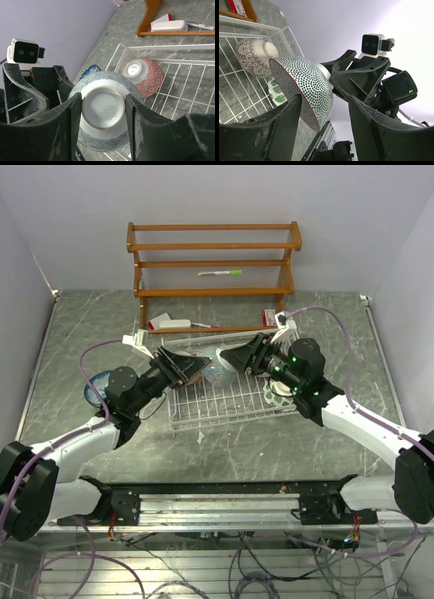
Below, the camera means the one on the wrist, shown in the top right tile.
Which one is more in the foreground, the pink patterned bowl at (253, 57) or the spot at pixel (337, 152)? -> pink patterned bowl at (253, 57)
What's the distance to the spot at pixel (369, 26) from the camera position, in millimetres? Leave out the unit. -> 694
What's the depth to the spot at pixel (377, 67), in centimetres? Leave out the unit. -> 22
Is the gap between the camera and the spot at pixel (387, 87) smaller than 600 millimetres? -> Yes.
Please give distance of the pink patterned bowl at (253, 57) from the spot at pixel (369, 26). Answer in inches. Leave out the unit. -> 24
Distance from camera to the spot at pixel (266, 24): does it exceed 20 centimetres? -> Yes.
